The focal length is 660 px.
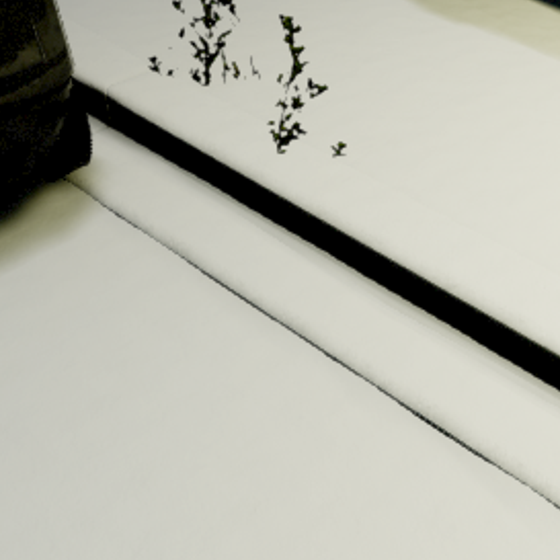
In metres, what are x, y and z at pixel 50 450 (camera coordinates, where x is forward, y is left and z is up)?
(2.23, 0.72, -0.55)

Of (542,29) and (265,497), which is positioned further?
(542,29)

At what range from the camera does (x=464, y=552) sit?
2.00 metres

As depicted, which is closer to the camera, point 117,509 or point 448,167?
point 117,509

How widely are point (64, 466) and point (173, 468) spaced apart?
0.34 m

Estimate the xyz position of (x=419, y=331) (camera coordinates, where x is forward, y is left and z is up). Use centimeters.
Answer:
(256, -57, -20)

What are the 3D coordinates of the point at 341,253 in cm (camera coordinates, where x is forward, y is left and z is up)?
(281, -28, 12)

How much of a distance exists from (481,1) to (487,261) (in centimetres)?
303

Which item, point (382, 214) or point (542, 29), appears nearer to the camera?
point (382, 214)

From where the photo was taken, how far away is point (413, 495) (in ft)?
7.00

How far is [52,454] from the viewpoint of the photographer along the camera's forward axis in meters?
2.22

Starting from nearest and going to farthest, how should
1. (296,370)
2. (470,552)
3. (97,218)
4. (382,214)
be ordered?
(470,552) → (296,370) → (382,214) → (97,218)

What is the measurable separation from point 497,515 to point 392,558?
39cm

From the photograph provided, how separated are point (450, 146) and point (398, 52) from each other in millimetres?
1046

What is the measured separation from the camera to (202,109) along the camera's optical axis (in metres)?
3.25

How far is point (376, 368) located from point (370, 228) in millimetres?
593

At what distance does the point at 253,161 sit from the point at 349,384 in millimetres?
1122

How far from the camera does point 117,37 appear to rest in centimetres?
384

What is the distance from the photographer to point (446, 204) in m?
2.86

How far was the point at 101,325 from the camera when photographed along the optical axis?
2.63 metres

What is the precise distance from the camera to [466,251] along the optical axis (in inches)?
101

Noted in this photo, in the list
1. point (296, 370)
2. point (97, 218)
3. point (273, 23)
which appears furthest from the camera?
point (273, 23)

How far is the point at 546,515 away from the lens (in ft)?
6.85
